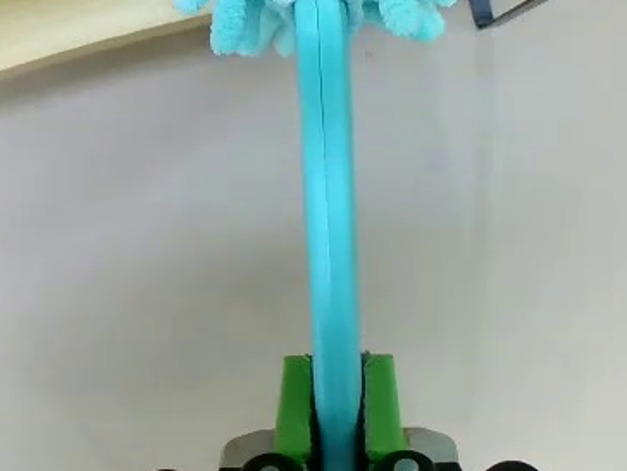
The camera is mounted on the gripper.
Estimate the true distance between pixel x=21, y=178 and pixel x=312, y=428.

Roughly 29.1 centimeters.

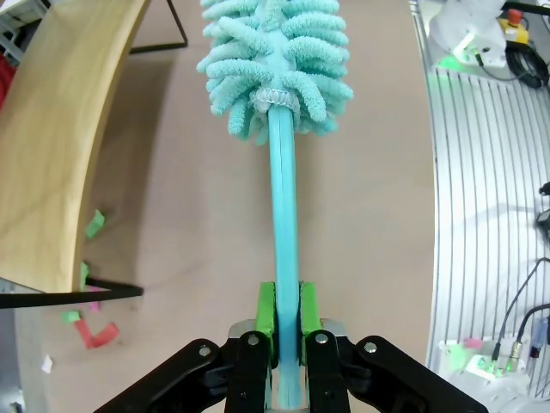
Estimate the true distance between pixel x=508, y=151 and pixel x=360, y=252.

Roughly 48.0 centimeters.

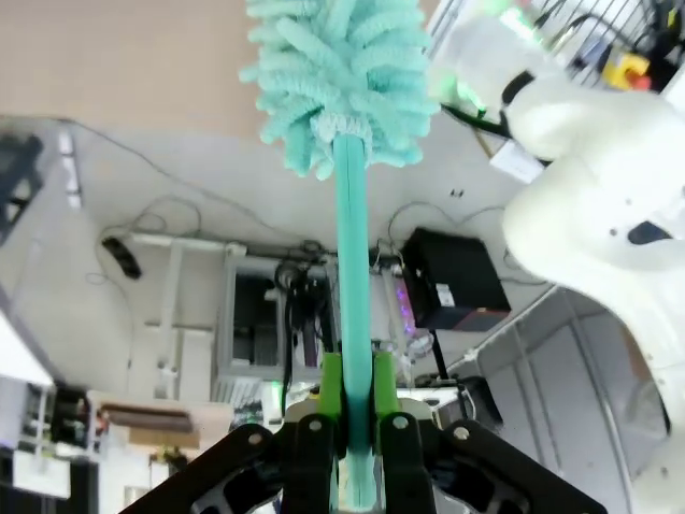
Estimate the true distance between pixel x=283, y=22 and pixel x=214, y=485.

Roughly 15.3 centimeters.

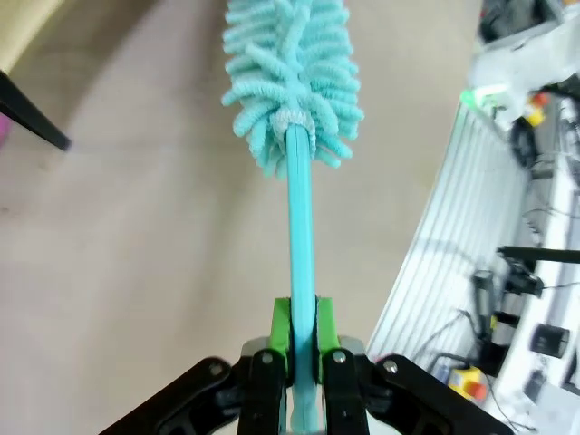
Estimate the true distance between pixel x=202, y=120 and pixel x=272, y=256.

Roughly 15.1 centimeters.

